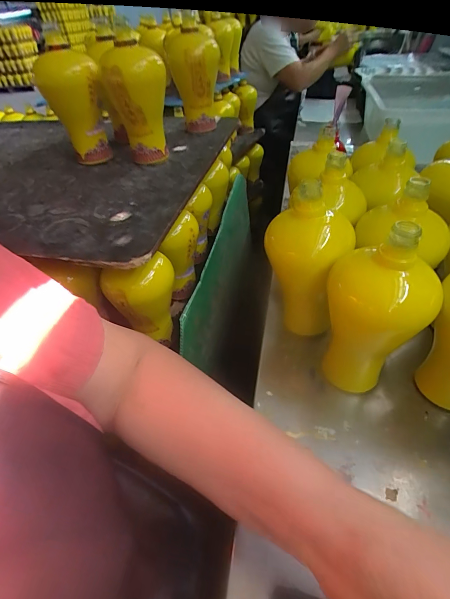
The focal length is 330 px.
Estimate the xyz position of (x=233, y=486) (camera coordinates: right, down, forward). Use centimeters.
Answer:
(0.6, 13.4, 23.9)

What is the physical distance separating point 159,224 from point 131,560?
14.36 inches

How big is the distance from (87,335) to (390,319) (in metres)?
0.276

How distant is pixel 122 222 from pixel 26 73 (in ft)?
3.577

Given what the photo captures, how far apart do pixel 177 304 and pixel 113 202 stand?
0.234 meters

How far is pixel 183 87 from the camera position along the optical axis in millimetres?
628

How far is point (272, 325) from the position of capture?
510mm

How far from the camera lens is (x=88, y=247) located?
0.426 m

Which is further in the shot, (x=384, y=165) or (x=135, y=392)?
(x=384, y=165)

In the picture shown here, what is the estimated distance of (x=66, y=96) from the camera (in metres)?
0.529

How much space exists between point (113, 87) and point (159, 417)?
1.618 feet

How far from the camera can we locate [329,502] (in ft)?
0.641

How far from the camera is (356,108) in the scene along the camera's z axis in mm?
936

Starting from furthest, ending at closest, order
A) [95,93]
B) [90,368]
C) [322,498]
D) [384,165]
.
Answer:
[95,93], [384,165], [90,368], [322,498]

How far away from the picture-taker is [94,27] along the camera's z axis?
534 millimetres

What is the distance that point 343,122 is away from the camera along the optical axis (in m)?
1.029

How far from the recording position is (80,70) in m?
0.503

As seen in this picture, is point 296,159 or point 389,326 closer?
point 389,326

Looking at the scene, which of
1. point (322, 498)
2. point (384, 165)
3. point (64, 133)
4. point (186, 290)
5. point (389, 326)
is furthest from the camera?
point (64, 133)

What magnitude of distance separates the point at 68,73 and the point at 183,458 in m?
0.567

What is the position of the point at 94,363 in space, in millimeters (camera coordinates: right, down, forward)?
(-101, 49, 258)

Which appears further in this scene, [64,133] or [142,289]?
[64,133]

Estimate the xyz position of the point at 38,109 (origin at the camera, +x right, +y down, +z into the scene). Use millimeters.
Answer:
(-615, -628, 1104)
